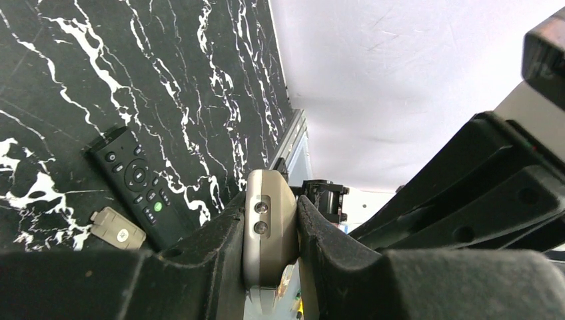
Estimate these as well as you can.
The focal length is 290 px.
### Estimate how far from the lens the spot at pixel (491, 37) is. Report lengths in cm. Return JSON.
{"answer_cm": 51.9}

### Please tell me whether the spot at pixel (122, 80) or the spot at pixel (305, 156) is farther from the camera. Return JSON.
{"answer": "spot at pixel (305, 156)"}

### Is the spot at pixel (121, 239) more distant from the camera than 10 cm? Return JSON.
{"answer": true}

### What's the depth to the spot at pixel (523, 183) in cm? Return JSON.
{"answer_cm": 12.9}

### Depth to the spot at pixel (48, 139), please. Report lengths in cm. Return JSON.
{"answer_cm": 19.8}

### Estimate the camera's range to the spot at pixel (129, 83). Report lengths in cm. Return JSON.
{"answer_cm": 25.9}

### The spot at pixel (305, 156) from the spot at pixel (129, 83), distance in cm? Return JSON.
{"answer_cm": 60.3}

